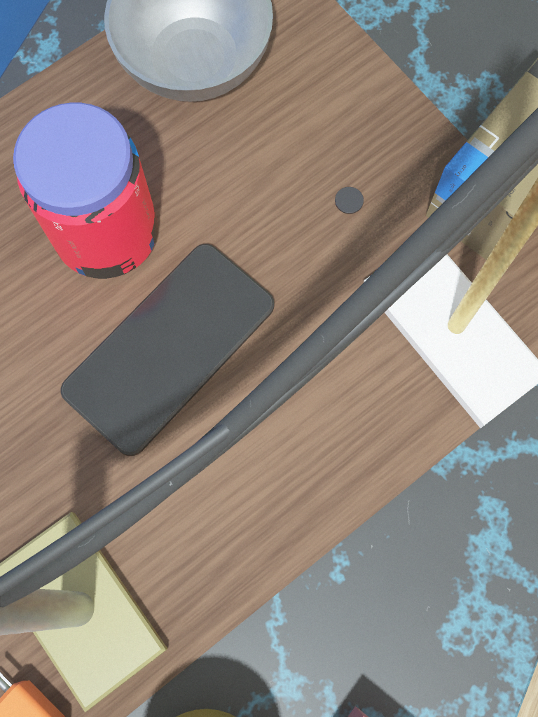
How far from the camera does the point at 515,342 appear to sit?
0.587m

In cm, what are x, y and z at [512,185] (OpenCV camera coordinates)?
(9.1, -6.5, 33.1)

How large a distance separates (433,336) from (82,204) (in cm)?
24.2

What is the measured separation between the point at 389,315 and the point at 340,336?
0.258 m

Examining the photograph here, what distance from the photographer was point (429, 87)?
0.658 metres

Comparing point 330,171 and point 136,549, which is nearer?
point 136,549

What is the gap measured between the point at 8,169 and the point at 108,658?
34.6cm

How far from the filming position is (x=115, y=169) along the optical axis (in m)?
0.511

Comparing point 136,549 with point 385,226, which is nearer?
point 136,549

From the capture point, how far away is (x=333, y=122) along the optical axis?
0.647 meters

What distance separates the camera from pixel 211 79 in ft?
2.140

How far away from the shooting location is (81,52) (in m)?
0.664

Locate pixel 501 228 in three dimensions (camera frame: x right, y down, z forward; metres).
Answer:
(0.149, -0.083, 0.569)

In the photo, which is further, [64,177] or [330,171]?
[330,171]

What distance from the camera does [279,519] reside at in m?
0.571

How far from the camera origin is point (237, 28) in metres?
0.657

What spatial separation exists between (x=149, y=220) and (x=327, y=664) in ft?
1.001

